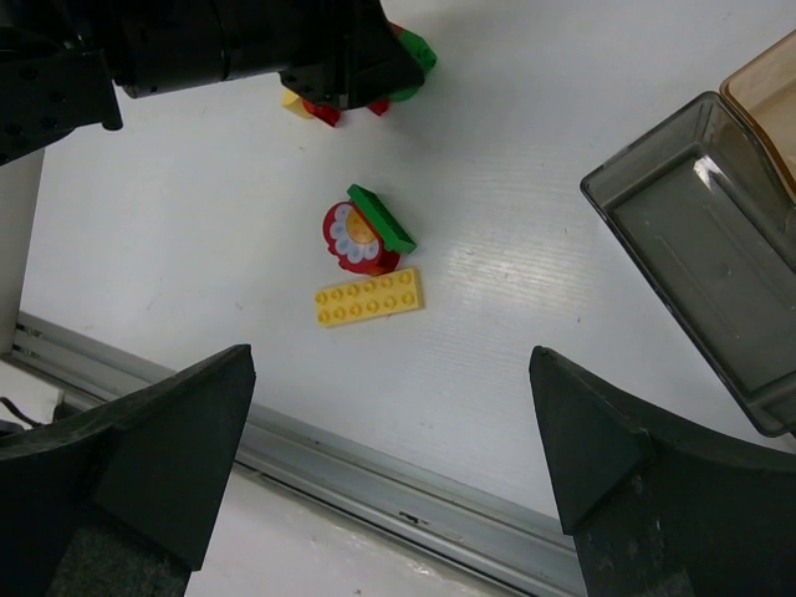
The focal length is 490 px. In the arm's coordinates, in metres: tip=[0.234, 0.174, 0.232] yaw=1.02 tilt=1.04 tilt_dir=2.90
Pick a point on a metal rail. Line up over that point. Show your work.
Metal rail: at (412, 498)
Spot straight below the gripper: (547, 348)
Error right in the picture ≈ -0.110 m
Error up in the picture ≈ -0.118 m
Picture right, in the arm's axes = (cos(yaw), sin(yaw)) = (cos(1.02), sin(1.02)) = (0.523, 0.852)
Picture up, in the arm's axes = (-sin(yaw), cos(yaw)) = (-0.852, 0.523)
Move = error right · picture right + error up · picture up = -0.110 · (0.523, 0.852) + (-0.118) · (-0.852, 0.523) = (0.043, -0.155) m
New position = tip + move = (0.234, 0.174) + (0.043, -0.155) = (0.277, 0.019) m
Length of the move = √(0.043² + (-0.155)²) = 0.161 m
Lined up before moving (within 0.02 m)? 0.161 ≥ 0.02, so no
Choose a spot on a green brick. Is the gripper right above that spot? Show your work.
Green brick: at (382, 219)
Spot straight below the gripper: (547, 348)
Error right in the picture ≈ -0.112 m
Error up in the picture ≈ 0.097 m
Picture right, in the arm's axes = (cos(yaw), sin(yaw)) = (cos(1.02), sin(1.02)) = (0.523, 0.852)
Picture up, in the arm's axes = (-sin(yaw), cos(yaw)) = (-0.852, 0.523)
Move = error right · picture right + error up · picture up = -0.112 · (0.523, 0.852) + 0.097 · (-0.852, 0.523) = (-0.141, -0.045) m
New position = tip + move = (0.234, 0.174) + (-0.141, -0.045) = (0.093, 0.129) m
Length of the move = √((-0.141)² + (-0.045)²) = 0.148 m
Lined up (within 0.02 m)? 0.148 ≥ 0.02, so no
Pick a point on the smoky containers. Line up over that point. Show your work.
Smoky containers: at (703, 236)
Spot straight below the gripper: (547, 348)
Error right in the picture ≈ 0.098 m
Error up in the picture ≈ 0.070 m
Picture right, in the arm's axes = (cos(yaw), sin(yaw)) = (cos(1.02), sin(1.02)) = (0.523, 0.852)
Picture up, in the arm's axes = (-sin(yaw), cos(yaw)) = (-0.852, 0.523)
Move = error right · picture right + error up · picture up = 0.098 · (0.523, 0.852) + 0.070 · (-0.852, 0.523) = (-0.008, 0.120) m
New position = tip + move = (0.234, 0.174) + (-0.008, 0.120) = (0.226, 0.294) m
Length of the move = √((-0.008)² + 0.120²) = 0.120 m
Lined up before moving (within 0.02 m)? 0.120 ≥ 0.02, so no
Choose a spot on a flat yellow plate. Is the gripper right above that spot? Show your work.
Flat yellow plate: at (367, 297)
Spot straight below the gripper: (547, 348)
Error right in the picture ≈ -0.139 m
Error up in the picture ≈ 0.040 m
Picture right, in the arm's axes = (cos(yaw), sin(yaw)) = (cos(1.02), sin(1.02)) = (0.523, 0.852)
Picture up, in the arm's axes = (-sin(yaw), cos(yaw)) = (-0.852, 0.523)
Move = error right · picture right + error up · picture up = -0.139 · (0.523, 0.852) + 0.040 · (-0.852, 0.523) = (-0.107, -0.098) m
New position = tip + move = (0.234, 0.174) + (-0.107, -0.098) = (0.127, 0.076) m
Length of the move = √((-0.107)² + (-0.098)²) = 0.145 m
Lined up (within 0.02 m)? 0.145 ≥ 0.02, so no
